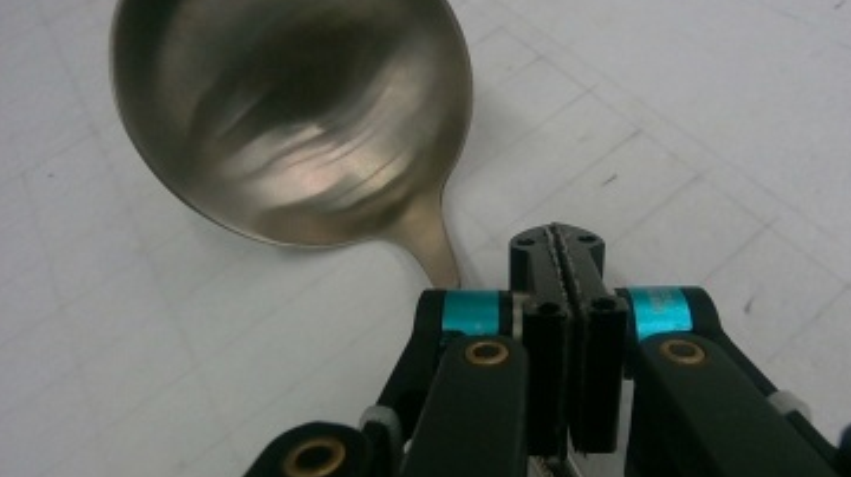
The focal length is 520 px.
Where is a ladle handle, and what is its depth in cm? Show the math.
Position in the image: (417, 232)
Endpoints: (411, 203), (428, 277)
Apparent size = sqrt((428 - 411)**2 + (277 - 203)**2) = 76 px
Actual size ~ 1.8 cm
Depth = focal length * actual size / apparent size = 520 * 1.8 / 76 = 12.3 cm
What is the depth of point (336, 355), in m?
0.111
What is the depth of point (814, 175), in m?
0.115
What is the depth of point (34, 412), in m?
0.115
